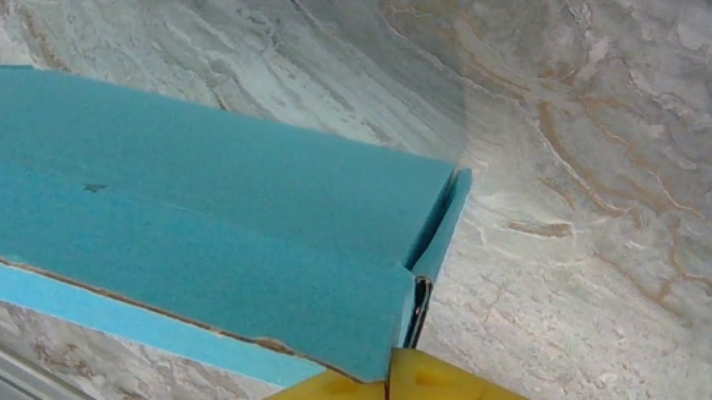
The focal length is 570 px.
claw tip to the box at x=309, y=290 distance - 0.9 inches
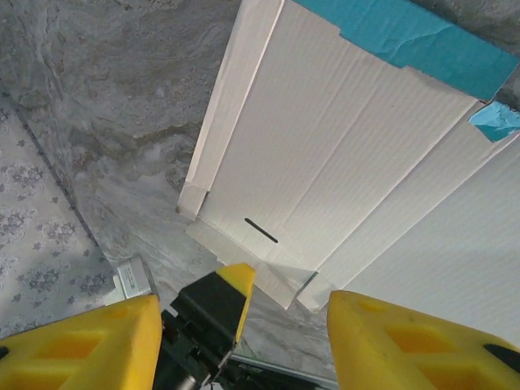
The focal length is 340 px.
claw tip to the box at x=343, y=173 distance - 7.4 inches
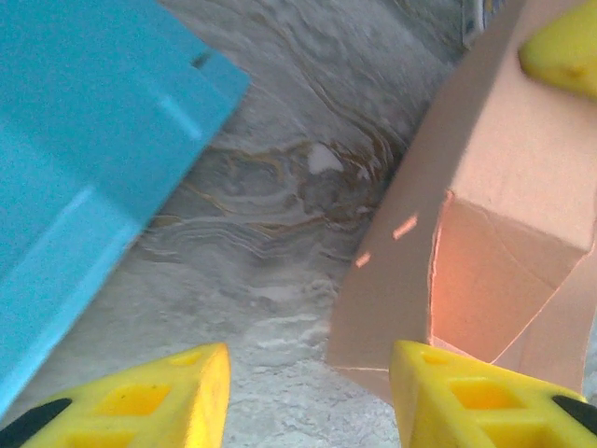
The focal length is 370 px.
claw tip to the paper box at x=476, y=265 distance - 2.3 inches
